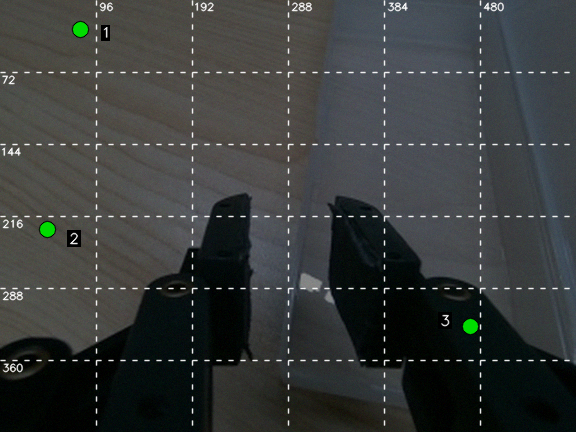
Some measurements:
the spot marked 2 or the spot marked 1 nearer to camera Should be the spot marked 2.
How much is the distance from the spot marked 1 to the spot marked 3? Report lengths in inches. 8.8 inches
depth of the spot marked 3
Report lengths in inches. Around 2.5 inches.
